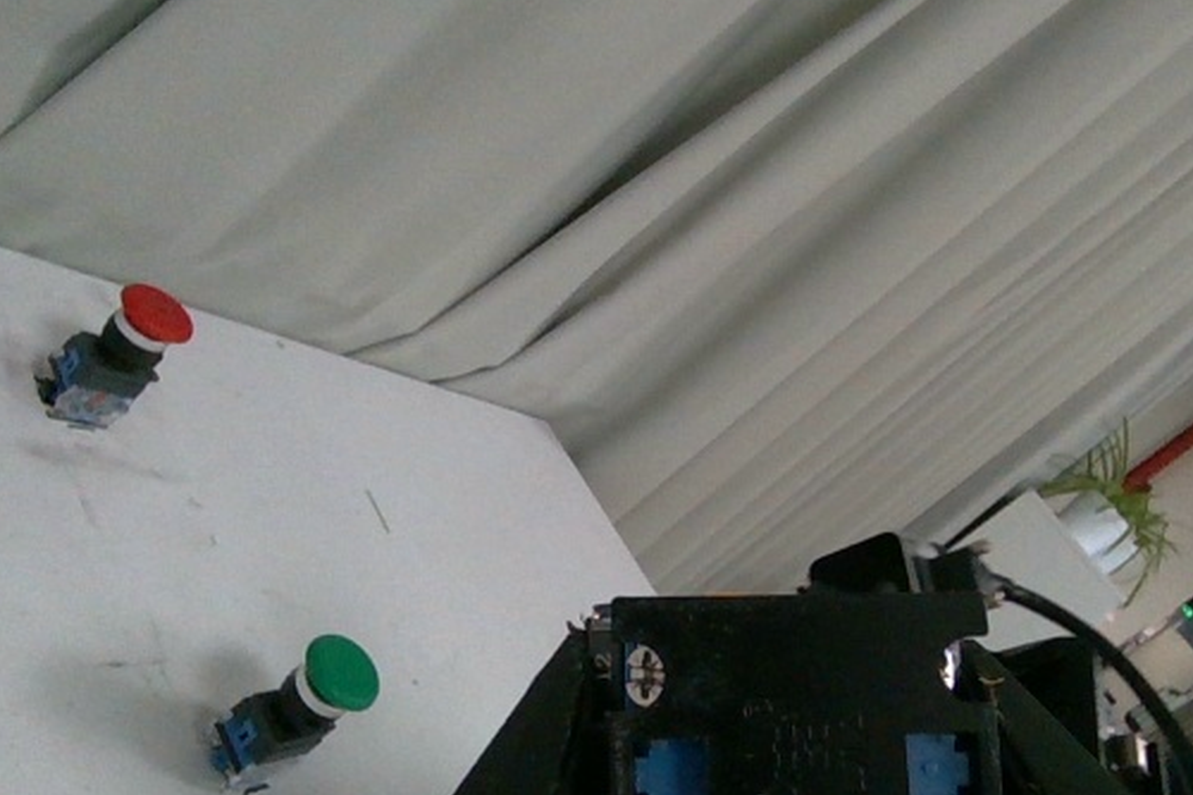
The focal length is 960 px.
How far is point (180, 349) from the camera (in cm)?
59.8
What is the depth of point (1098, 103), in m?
0.883
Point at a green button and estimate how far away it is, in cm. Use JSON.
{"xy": [340, 672], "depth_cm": 41.7}
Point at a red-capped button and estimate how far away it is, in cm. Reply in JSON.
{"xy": [156, 313], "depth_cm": 47.6}
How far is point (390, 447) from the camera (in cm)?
73.7
